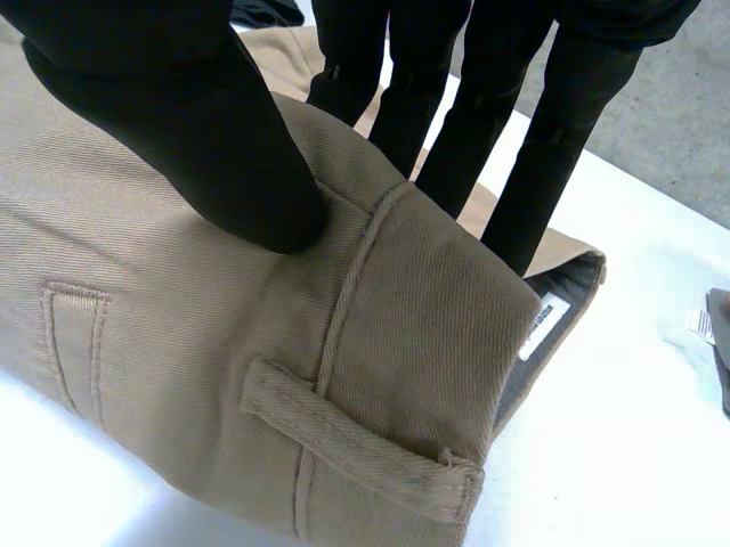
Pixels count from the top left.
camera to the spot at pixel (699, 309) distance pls about 0.374 m
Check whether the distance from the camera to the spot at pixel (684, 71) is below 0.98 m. yes
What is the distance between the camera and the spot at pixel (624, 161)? about 0.631 m
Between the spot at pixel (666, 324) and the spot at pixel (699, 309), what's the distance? about 0.059 m
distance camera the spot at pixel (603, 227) about 0.461 m
